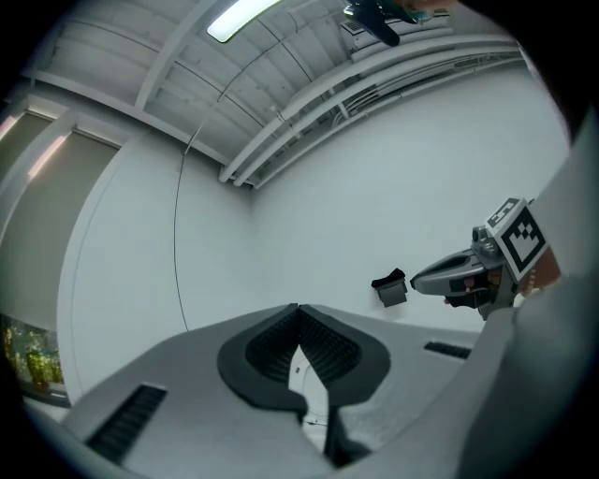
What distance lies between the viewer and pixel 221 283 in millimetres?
1092

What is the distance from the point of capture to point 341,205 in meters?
1.134

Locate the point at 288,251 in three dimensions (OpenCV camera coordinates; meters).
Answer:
(-0.098, 0.135, 1.337)

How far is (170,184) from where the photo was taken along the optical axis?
1008 mm

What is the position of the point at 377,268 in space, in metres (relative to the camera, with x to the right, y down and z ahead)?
(0.517, 0.211, 0.854)

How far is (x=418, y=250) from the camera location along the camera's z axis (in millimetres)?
728

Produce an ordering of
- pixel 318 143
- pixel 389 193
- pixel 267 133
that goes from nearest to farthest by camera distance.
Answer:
pixel 389 193, pixel 267 133, pixel 318 143

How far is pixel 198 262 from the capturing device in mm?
1005

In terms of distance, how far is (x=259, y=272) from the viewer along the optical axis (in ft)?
4.913

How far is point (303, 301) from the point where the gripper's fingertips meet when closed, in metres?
1.104

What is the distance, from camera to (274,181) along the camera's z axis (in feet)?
5.857

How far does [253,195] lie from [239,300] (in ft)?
4.787

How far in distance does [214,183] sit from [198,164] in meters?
0.327

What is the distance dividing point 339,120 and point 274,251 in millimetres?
1594

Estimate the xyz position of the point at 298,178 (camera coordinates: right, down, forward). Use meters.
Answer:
(-0.011, -0.666, 1.532)

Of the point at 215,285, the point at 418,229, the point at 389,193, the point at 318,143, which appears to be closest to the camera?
the point at 418,229

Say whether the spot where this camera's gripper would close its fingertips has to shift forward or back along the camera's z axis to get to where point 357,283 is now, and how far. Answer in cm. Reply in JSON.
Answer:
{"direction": "forward", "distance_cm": 79.4}

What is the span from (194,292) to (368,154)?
5.960ft

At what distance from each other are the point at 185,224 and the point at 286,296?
3.589 feet

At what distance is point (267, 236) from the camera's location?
157.5 cm

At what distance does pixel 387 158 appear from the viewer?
974mm

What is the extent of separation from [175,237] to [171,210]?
0.246 meters

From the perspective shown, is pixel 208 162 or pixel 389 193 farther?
pixel 208 162

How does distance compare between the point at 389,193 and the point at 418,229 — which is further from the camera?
the point at 389,193

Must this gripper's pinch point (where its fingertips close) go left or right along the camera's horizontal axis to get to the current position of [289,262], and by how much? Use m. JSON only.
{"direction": "left", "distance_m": 0.095}

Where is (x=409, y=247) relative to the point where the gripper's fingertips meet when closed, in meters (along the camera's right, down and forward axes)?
(0.691, 0.013, 0.656)

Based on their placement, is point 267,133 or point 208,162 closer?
point 267,133
